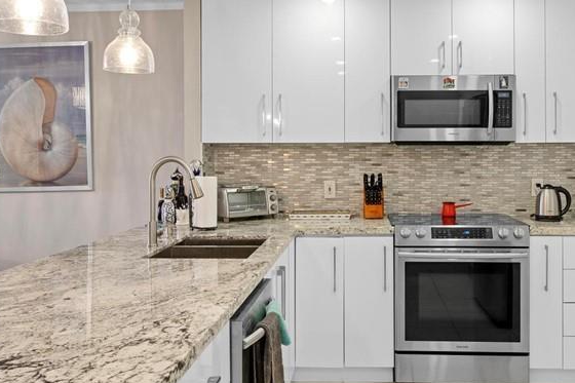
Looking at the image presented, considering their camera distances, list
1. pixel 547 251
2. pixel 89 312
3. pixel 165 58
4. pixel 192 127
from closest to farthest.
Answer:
pixel 89 312 → pixel 547 251 → pixel 192 127 → pixel 165 58

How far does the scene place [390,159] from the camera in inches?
162

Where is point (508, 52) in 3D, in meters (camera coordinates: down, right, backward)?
(-0.86, 1.38, -3.66)

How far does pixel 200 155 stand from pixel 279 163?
0.56m

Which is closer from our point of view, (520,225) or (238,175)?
(520,225)

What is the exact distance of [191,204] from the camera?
361cm

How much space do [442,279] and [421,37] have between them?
58.9 inches

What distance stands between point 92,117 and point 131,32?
2.52 meters

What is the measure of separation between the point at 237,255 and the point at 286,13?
5.60ft

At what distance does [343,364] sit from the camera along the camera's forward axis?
353cm

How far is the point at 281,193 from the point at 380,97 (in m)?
0.97

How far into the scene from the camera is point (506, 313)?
338 centimetres

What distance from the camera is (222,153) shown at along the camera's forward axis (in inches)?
167

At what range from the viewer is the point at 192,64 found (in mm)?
3945

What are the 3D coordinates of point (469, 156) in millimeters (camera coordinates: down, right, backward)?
(-238, 1242, -4047)

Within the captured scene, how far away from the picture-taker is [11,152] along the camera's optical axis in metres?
5.03

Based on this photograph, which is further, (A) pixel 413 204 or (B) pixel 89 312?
(A) pixel 413 204

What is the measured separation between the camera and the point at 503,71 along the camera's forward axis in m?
3.67

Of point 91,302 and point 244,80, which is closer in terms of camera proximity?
point 91,302

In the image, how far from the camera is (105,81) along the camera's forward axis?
4.93m

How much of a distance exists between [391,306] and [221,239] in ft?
3.62

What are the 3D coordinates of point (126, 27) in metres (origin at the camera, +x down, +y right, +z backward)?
(-0.70, -0.67, -2.61)

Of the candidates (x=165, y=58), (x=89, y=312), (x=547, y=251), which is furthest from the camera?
(x=165, y=58)
